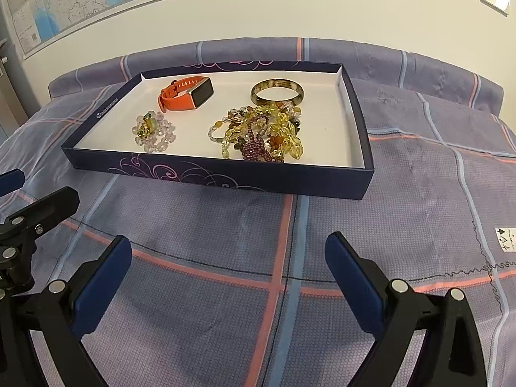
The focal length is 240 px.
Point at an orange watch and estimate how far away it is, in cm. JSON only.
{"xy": [196, 89], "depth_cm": 26.8}
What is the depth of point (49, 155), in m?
0.27
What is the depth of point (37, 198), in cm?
21.3
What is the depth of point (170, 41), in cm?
38.6
